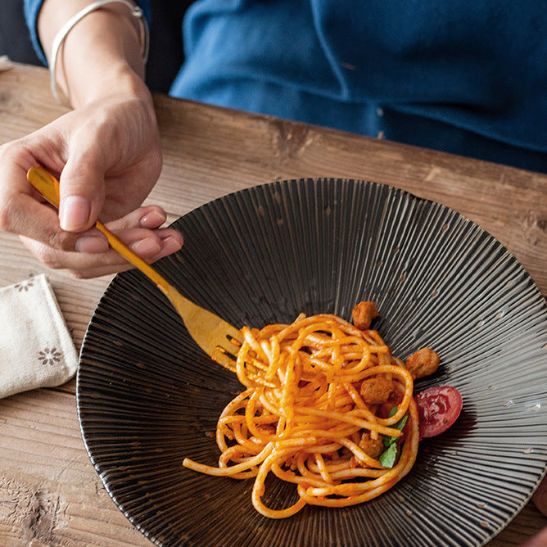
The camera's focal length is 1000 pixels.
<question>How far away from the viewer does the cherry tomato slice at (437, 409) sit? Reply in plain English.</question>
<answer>The cherry tomato slice at (437, 409) is at a depth of 49.9 cm.</answer>
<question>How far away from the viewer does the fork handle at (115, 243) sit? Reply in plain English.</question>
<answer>The fork handle at (115, 243) is at a depth of 48.8 cm.</answer>
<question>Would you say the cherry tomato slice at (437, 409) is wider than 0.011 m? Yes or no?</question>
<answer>yes</answer>
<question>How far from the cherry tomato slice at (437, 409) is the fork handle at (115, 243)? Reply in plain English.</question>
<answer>The fork handle at (115, 243) and the cherry tomato slice at (437, 409) are 17.9 cm apart.</answer>
